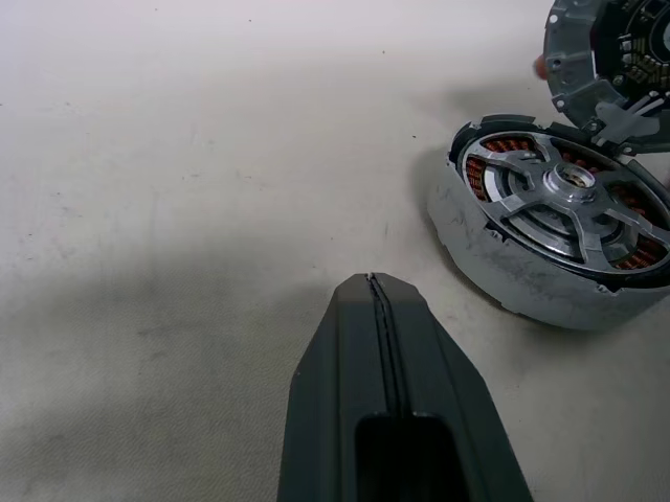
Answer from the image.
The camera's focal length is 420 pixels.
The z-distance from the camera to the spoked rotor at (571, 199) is 14 centimeters.
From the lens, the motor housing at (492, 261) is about 14 centimeters away.
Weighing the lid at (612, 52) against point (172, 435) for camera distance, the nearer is point (172, 435).
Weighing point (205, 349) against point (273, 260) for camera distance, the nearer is point (205, 349).
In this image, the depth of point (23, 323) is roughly 11 centimeters.
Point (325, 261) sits 14 centimeters from the camera.
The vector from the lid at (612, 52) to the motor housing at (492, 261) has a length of 9 centimeters.
